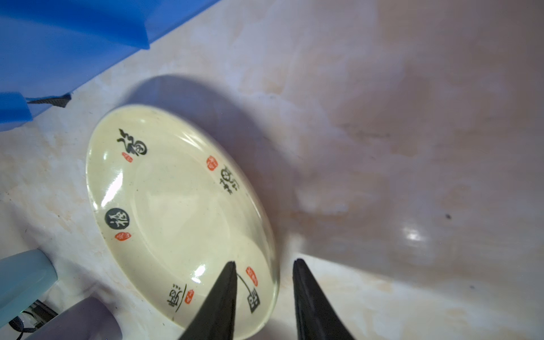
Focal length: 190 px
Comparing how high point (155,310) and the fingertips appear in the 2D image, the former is lower.
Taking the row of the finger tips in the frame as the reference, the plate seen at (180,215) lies above it.
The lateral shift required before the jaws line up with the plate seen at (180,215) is 57 mm to the left.
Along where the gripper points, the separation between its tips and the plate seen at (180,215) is 41 mm.
